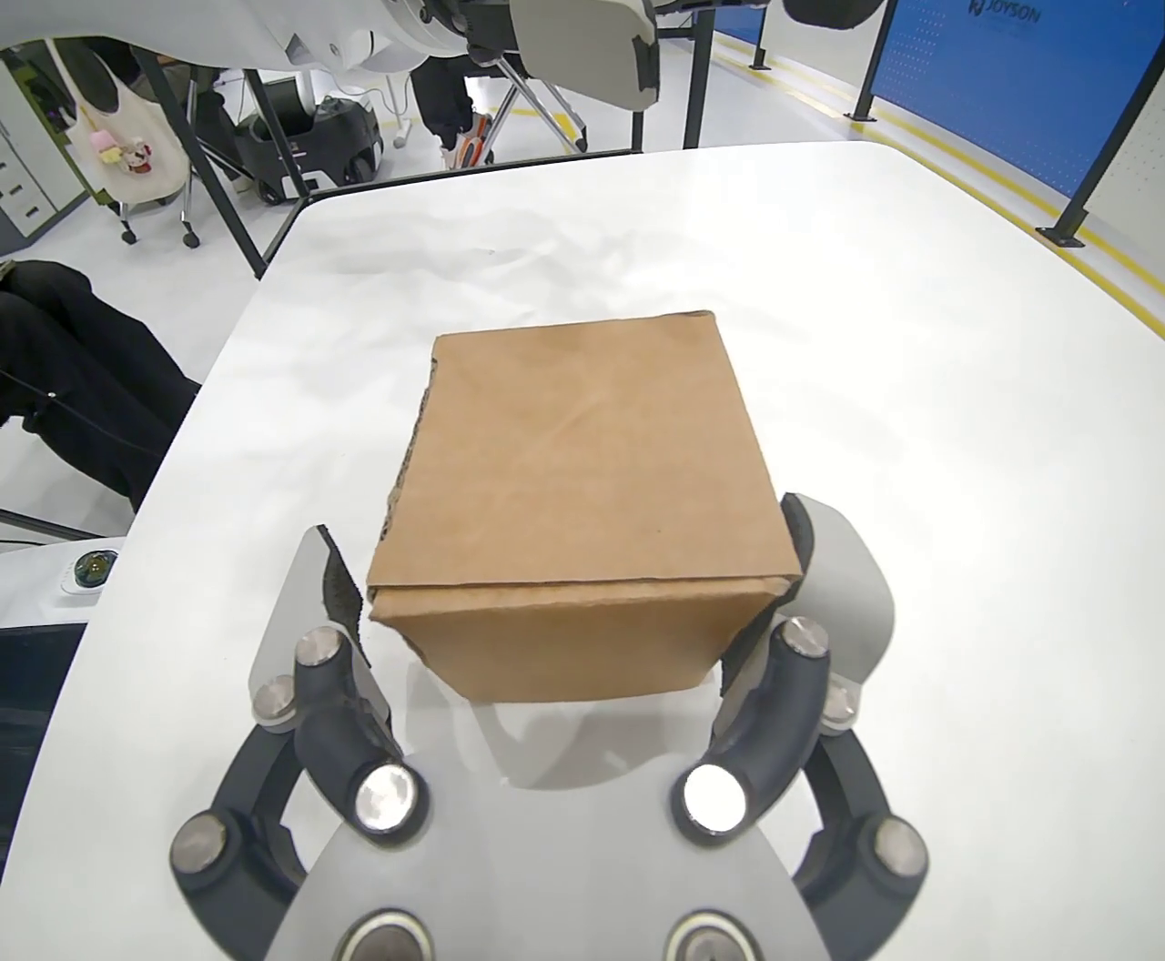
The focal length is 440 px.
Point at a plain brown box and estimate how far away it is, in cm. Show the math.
Location: (584, 529)
Edges: (384, 529), (775, 494)
Span in pixels = √((775 − 384)² + (529 − 494)²) = 393 px
Physical span ≈ 8.0 cm
Depth = focal length × physical span / span in pixels = 440 × 8.0 / 393 = 9.0 cm
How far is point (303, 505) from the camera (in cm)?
20.7
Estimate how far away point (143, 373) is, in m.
0.748
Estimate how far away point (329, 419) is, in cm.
23.9
